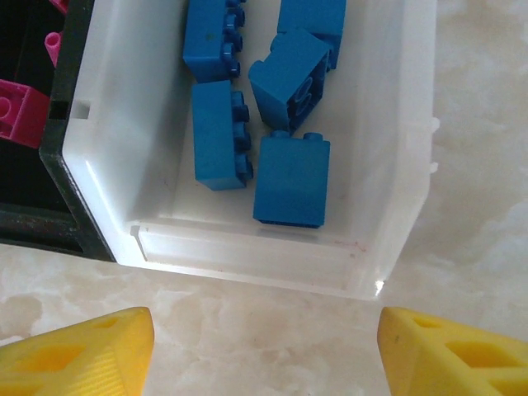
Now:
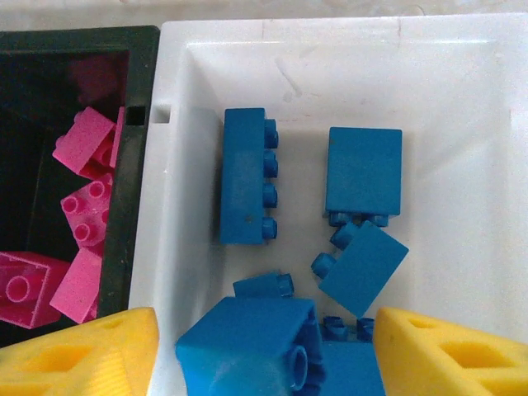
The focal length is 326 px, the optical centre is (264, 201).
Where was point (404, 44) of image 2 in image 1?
out of view
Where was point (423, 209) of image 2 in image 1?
[373, 51]
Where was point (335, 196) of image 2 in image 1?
[287, 14]
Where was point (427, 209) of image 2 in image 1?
[376, 47]
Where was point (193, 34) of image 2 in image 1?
out of view
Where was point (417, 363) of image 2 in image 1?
on the gripper
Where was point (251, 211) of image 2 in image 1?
[212, 26]
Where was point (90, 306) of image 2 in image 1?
hidden
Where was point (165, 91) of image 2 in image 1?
out of view
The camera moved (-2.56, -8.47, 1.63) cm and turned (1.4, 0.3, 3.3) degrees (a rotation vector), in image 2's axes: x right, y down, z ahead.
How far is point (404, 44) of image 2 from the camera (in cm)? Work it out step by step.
Match in image 1: out of view, so can't triangulate
Depth ≈ 10.2 cm
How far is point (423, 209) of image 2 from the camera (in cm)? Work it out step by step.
Match in image 1: (373, 51)
Lens distortion: small
Corrected for the turn = (373, 51) rotated by (-1.4, -0.3, -3.3) degrees = (361, 55)
Shift in y = 55 − 209 = -154 px
Pixels from centre = 55 − 201 = -146 px
Depth = (focal length × move down − pixels from centre × move ahead) / shift = (326 × (-8.47) − (-146) × 1.63) / (-154) = (-2761.22 − (-237.98)) / (-154) = -2523.24 / (-154) = 16.4 cm
